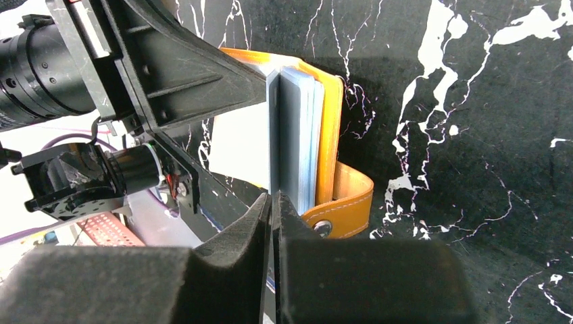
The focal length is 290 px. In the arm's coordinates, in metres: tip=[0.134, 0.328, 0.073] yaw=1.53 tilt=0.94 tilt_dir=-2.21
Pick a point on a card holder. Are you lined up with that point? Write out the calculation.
Card holder: at (344, 187)
Going straight down, the gripper lands at: (305, 185)
Error right in the image ~ 0.014 m
Error up in the image ~ -0.001 m
Image right, in the arm's axes = (cos(yaw), sin(yaw)) = (cos(1.53), sin(1.53)) = (0.041, 0.999)
Image up, in the arm's axes = (-sin(yaw), cos(yaw)) = (-0.999, 0.041)
Move = error right * image right + error up * image up = 0.014 * (0.041, 0.999) + (-0.001) * (-0.999, 0.041) = (0.002, 0.014) m
Goal = tip + move = (0.134, 0.328) + (0.002, 0.014) = (0.136, 0.342) m
Distance to move = sqrt(0.002**2 + 0.014**2) = 0.014 m
Lined up (within 0.02 m)? 0.014 < 0.02, so yes
